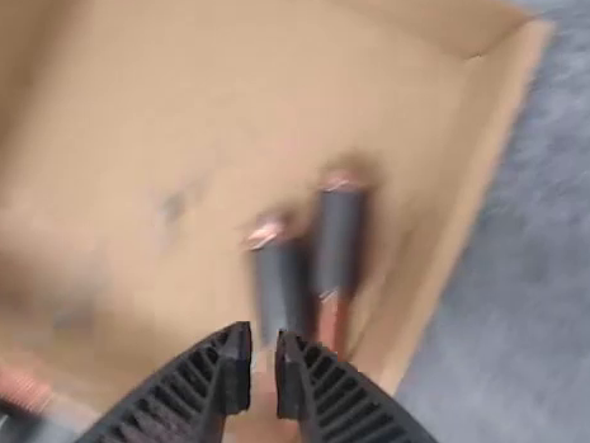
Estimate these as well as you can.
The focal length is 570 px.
Give the 3D distance separating the surface at [269, 334] and the surface at [515, 423]. Approximately 3.6 inches
camera to the surface at [515, 423] distance pls Approximately 7.7 inches
need distance the surface at [5, 37] to the surface at [86, 99] Approximately 1.3 inches
The surface at [86, 99] is how far from the camera? Approximately 8.6 inches
Length of the straight line joining the surface at [57, 161] and the surface at [76, 26]? Approximately 2.0 inches
Tell me the distance from the viewpoint to the surface at [269, 334]. Approximately 7.8 inches
depth of the surface at [278, 118] Approximately 8.6 inches
